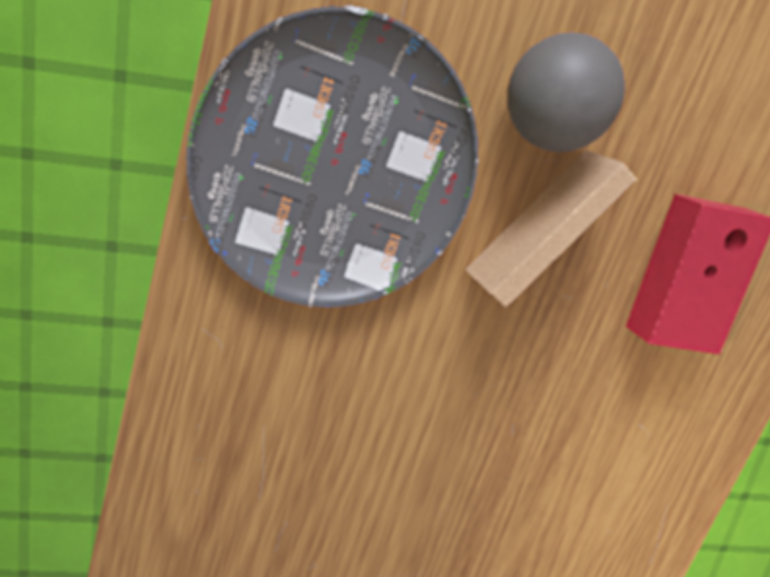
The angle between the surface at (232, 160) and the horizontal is 4 degrees.
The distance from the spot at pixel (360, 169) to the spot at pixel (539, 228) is 10.0 cm.
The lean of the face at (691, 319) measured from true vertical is 90 degrees.
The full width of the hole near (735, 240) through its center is 1.4 cm.
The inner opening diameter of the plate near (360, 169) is 14.9 cm.
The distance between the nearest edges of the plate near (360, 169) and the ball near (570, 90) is 1.7 cm.
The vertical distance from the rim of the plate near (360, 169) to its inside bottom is 1.1 cm.
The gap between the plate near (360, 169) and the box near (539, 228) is 2.3 cm.
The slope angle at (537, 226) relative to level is 90 degrees.
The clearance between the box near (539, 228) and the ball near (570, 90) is 1.5 cm.
